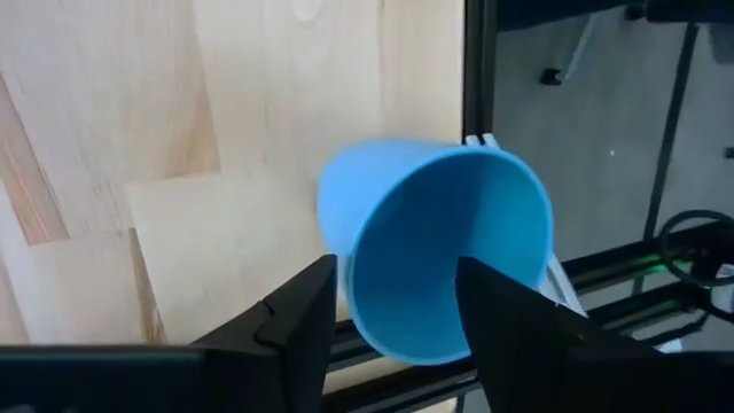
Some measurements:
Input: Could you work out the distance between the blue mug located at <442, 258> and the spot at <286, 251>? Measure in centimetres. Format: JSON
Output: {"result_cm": 9.2}
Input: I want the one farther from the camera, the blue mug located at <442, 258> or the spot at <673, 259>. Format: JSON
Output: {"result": "spot at <673, 259>"}
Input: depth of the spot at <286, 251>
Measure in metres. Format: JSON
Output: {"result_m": 0.210}
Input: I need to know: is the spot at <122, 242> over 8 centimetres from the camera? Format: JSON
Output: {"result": true}
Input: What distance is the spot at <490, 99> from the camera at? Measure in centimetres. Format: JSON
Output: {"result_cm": 22.3}
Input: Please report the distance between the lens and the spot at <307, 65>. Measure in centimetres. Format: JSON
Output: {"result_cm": 18.6}
